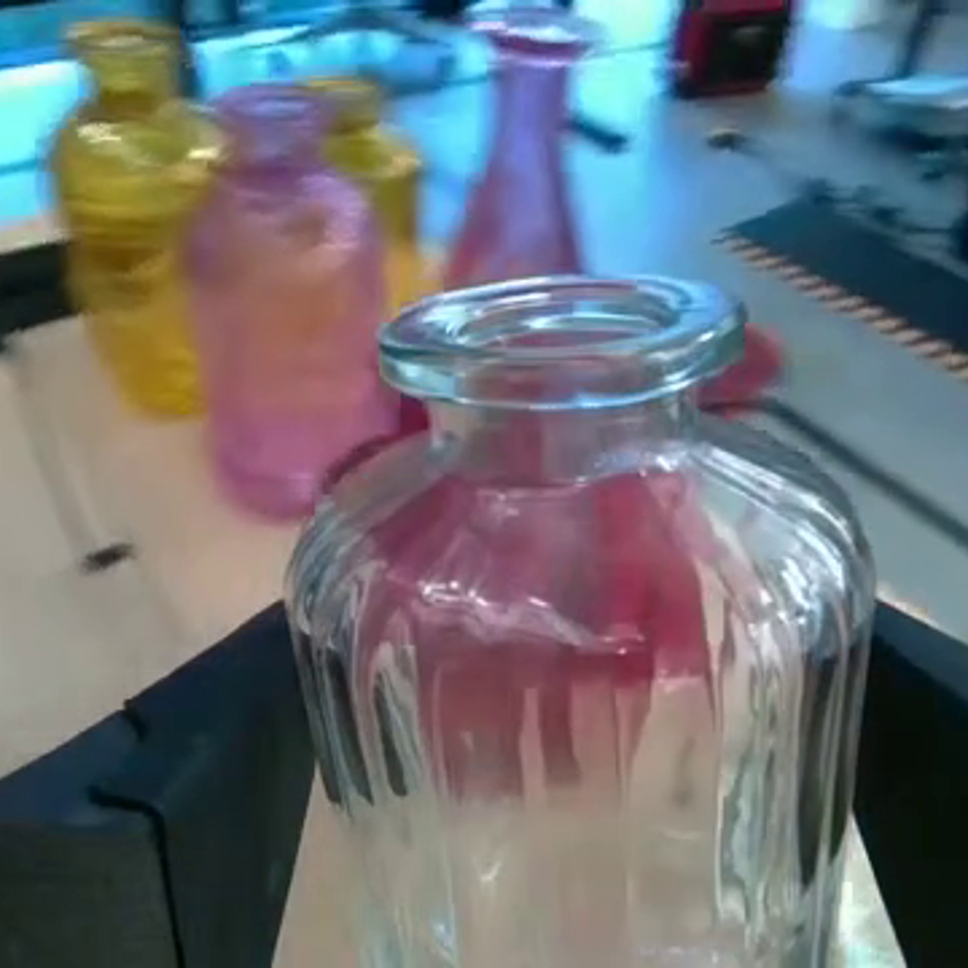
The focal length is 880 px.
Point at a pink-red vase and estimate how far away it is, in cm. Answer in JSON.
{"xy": [283, 246], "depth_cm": 24.4}
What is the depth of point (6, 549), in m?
0.467
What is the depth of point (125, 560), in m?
0.469
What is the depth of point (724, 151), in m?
3.127
